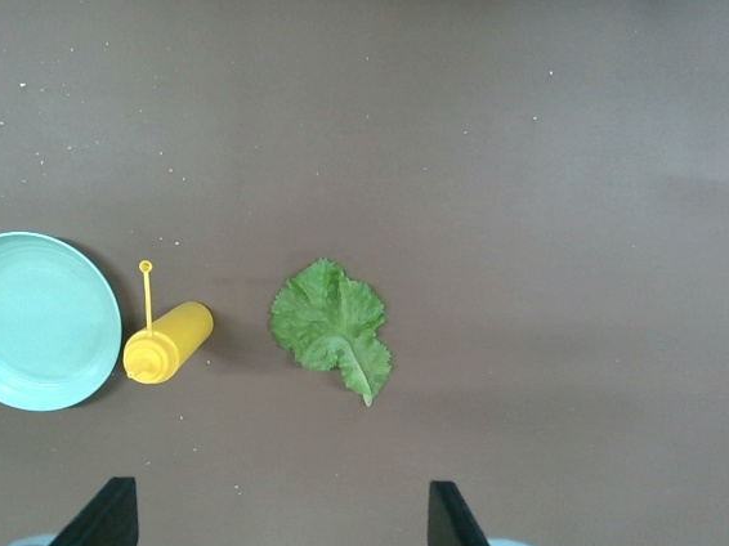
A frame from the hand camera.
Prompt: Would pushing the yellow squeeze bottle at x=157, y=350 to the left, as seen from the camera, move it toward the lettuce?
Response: no

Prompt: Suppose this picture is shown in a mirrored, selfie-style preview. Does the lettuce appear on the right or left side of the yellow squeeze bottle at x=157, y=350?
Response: left

